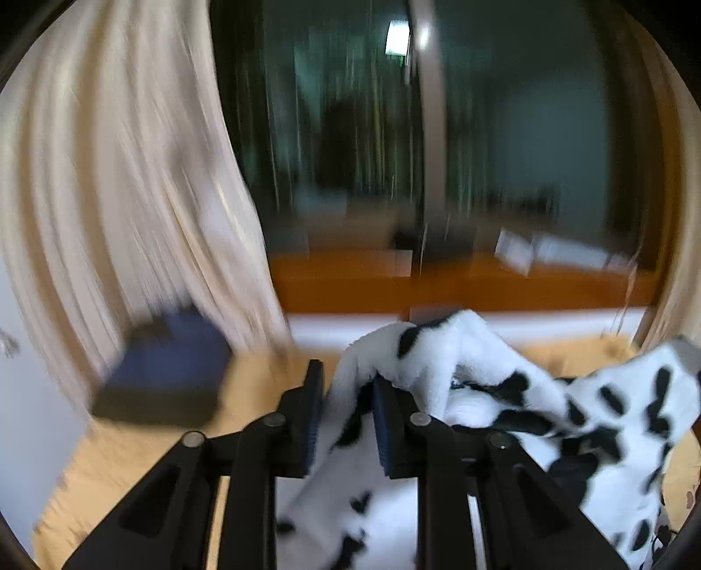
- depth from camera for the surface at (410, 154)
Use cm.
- The z-distance from the camera to the surface at (410, 154) is 46.5cm.
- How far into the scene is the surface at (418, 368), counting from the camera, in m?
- From where the picture was taken, the surface at (418, 368) is about 0.099m away.
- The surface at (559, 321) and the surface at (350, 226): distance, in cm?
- The segment joining the surface at (559, 321) and the surface at (350, 226) has a length of 49.1cm.
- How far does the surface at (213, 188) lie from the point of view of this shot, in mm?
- The range from the camera to the surface at (213, 188) is 354mm.
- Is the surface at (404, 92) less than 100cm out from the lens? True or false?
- True
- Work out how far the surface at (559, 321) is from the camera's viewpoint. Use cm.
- The range from the camera to the surface at (559, 321) is 45.6cm.
